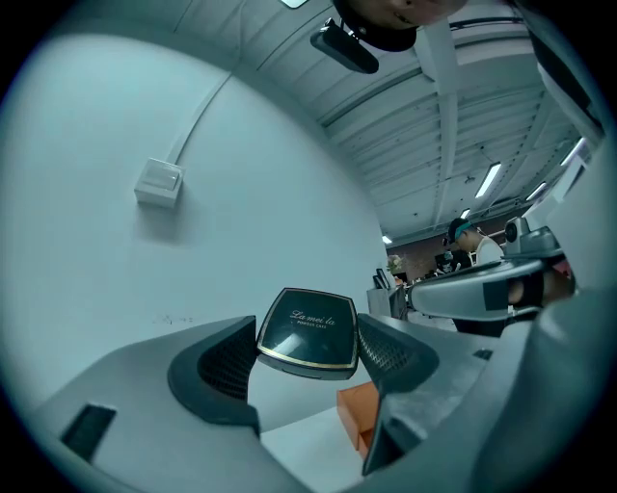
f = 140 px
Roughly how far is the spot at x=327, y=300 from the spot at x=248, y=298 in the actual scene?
approx 281 mm
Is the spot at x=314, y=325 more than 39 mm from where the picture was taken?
yes
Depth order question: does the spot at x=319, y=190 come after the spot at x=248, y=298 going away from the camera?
yes
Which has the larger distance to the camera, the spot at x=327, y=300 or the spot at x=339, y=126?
Looks like the spot at x=339, y=126.
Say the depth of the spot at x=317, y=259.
567 mm from the camera.
